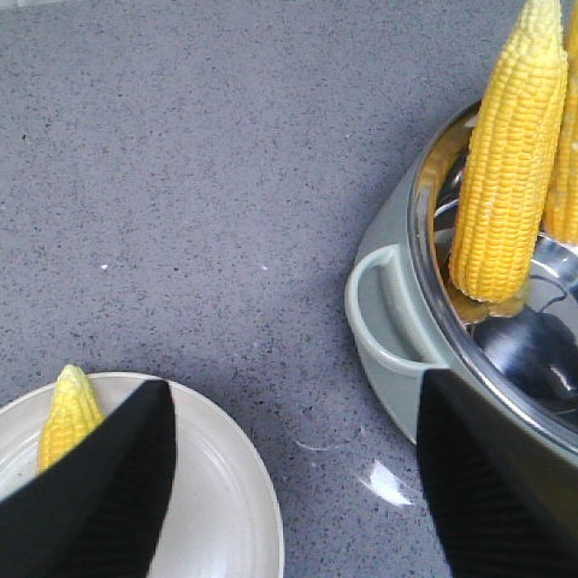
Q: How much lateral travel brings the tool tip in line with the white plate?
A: 4.0 centimetres to the left, roughly.
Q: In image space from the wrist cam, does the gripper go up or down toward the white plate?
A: Down, in its own frame.
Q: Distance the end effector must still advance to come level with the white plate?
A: Approximately 16.2 centimetres.
